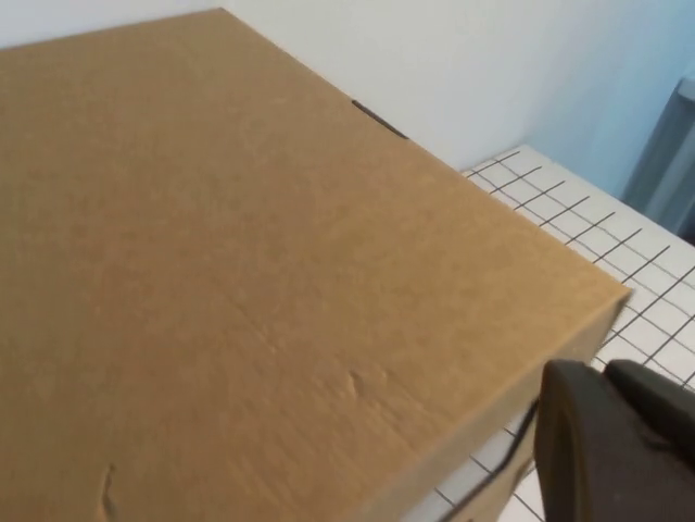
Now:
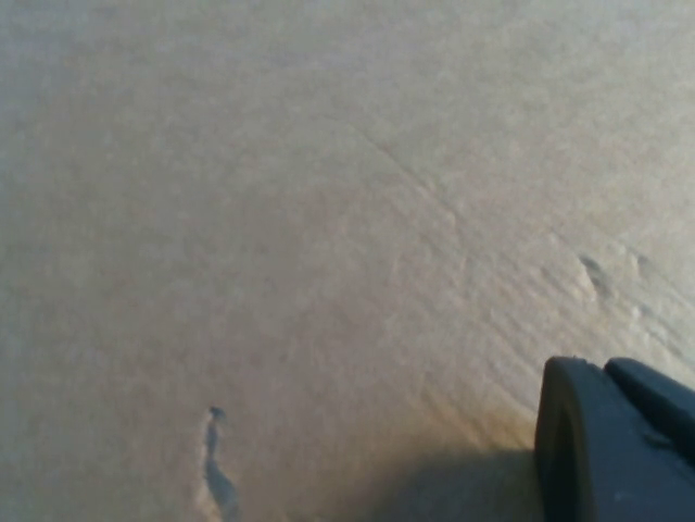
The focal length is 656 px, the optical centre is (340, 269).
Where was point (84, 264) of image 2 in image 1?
[46, 387]
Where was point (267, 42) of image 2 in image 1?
[175, 243]
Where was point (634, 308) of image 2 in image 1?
[377, 403]
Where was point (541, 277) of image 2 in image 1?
[322, 386]
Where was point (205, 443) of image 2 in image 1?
[104, 484]
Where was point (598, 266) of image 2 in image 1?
[361, 378]
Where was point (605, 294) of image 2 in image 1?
[361, 395]
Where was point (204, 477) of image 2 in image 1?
[101, 502]
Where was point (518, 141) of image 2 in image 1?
[327, 301]
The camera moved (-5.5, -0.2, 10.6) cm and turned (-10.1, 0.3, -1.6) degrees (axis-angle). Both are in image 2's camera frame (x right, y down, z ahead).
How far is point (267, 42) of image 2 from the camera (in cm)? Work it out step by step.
In image 1: (175, 243)
Lens distortion: small
With the camera's turn undone = (175, 243) rotated by (10.1, -0.3, 1.6) degrees = (170, 120)
Disparity in x = 170 - 267 = -97 px
Pixels from centre = 170 - 340 = -170 px
Depth = (focal length * move right - pixels from centre * move ahead) / disparity = (656 * (-5.5) - (-170) * 10.6) / (-97) = (-3608 - (-1802)) / (-97) = -1806 / (-97) = 18.6 cm
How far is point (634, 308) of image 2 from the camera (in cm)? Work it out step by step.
In image 1: (377, 403)
Lens distortion: small
With the camera's turn undone = (377, 403) rotated by (10.1, -0.3, 1.6) degrees = (371, 286)
Disparity in x = 371 - 634 = -263 px
Pixels from centre = 371 - 340 = 31 px
Depth = (focal length * move right - pixels from centre * move ahead) / disparity = (656 * (-5.5) - 31 * 10.6) / (-263) = (-3608 - 328.6) / (-263) = -3936.6 / (-263) = 15.0 cm
